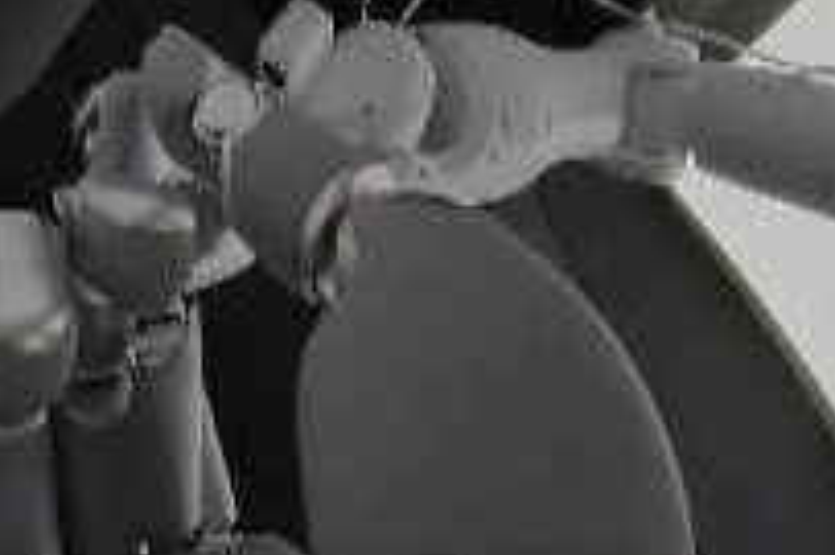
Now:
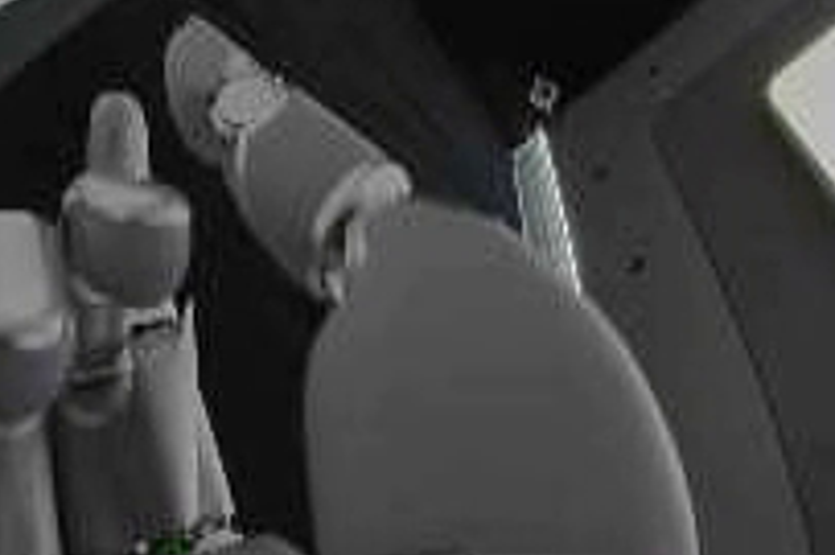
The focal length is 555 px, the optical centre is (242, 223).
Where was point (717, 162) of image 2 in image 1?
[605, 222]
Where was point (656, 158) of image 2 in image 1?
[544, 220]
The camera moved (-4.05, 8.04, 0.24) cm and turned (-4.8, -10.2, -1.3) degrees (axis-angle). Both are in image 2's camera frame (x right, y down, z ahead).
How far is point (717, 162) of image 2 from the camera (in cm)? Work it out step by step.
In image 1: (605, 222)
Lens distortion: too large to triangulate
Estimated depth: about 197.6 cm
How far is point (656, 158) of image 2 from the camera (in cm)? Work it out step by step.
In image 1: (544, 220)
Lens distortion: too large to triangulate
Estimated depth: about 227.9 cm
